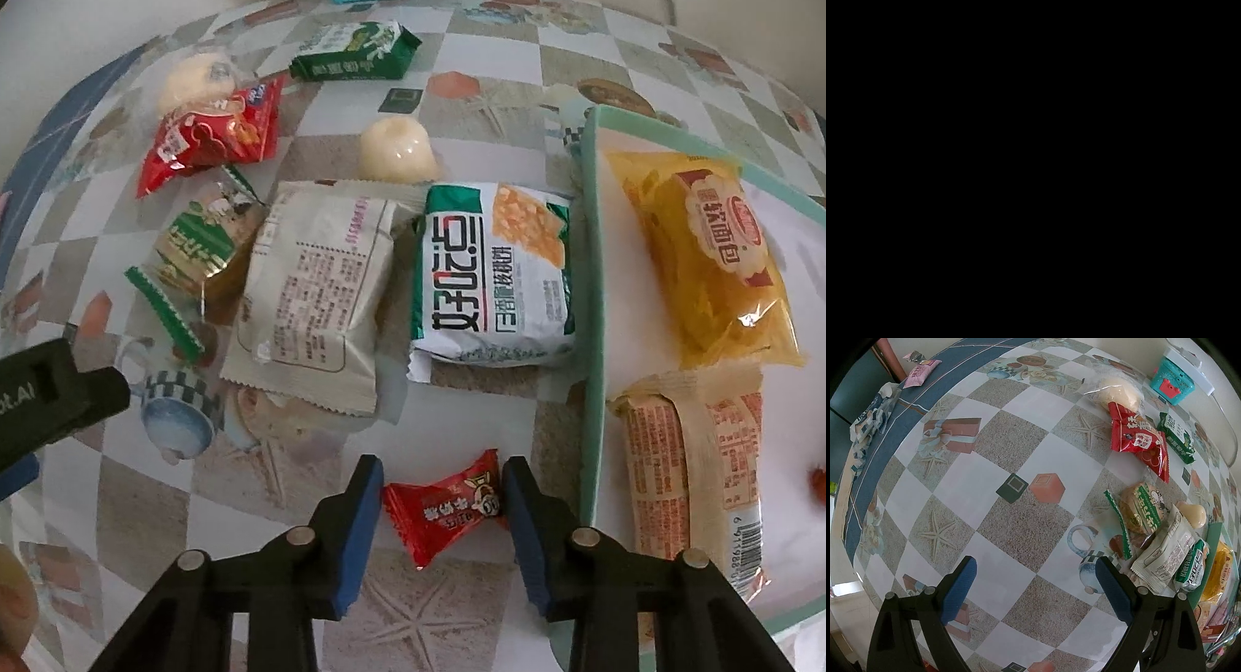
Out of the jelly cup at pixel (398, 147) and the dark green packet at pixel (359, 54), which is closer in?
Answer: The jelly cup.
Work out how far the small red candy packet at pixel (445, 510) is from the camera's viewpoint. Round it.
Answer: About 11 centimeters.
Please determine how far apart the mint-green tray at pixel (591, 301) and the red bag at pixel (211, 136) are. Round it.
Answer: About 18 centimeters.
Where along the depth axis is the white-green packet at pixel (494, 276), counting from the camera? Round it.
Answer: About 12 centimeters.
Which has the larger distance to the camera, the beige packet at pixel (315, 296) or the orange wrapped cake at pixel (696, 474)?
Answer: The beige packet.
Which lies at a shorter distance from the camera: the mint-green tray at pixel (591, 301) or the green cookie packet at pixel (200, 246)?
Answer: The mint-green tray.
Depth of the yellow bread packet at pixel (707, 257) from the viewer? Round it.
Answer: About 10 centimeters.
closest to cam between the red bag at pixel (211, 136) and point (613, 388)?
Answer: Point (613, 388).
